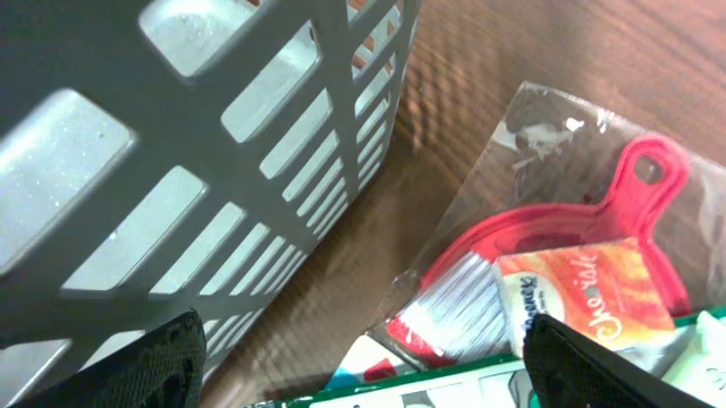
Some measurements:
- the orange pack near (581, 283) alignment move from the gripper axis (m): right 0.114 / down 0.050
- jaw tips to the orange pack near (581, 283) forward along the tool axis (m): 0.085
